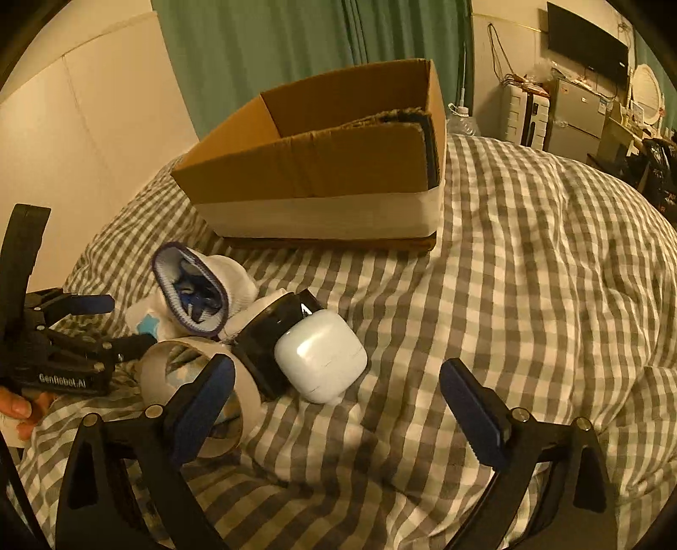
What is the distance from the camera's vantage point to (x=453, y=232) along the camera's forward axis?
0.21m

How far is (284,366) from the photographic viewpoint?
0.458 feet

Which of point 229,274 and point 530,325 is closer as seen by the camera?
point 530,325

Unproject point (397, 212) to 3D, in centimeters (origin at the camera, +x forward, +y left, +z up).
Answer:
(16.2, -3.8, 4.6)

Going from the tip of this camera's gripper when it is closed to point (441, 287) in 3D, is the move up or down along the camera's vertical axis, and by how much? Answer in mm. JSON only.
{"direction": "up", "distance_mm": 34}

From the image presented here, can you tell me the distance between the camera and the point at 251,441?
0.14m

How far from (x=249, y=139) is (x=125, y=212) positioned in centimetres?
26.6

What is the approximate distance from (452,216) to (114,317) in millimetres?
425

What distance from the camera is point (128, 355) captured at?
0.432 feet

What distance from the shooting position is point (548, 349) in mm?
115

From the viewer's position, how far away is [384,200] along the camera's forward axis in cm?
15.6

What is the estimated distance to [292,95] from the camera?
26.3cm

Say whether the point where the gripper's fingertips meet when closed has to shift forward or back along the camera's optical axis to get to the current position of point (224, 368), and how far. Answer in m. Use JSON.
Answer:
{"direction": "back", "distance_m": 0.037}

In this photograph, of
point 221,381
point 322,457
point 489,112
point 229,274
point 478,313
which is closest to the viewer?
point 221,381

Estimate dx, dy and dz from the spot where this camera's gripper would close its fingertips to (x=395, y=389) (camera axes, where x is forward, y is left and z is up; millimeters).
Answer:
(5, -31, -22)

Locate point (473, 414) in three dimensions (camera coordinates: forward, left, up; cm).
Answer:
(7.3, -4.7, -4.5)

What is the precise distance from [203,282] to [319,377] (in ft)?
0.30

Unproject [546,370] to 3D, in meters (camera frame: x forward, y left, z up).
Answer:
(0.112, -0.124, -0.051)

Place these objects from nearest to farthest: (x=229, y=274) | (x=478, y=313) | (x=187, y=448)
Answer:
(x=187, y=448)
(x=478, y=313)
(x=229, y=274)

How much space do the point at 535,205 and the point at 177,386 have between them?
1.105ft

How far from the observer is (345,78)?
231mm

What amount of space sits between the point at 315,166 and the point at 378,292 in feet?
0.32

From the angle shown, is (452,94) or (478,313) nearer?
(478,313)

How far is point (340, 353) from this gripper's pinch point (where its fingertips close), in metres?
0.02

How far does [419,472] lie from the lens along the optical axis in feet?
0.35

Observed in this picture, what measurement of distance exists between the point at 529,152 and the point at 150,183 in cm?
71.0

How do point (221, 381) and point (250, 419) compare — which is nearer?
point (221, 381)
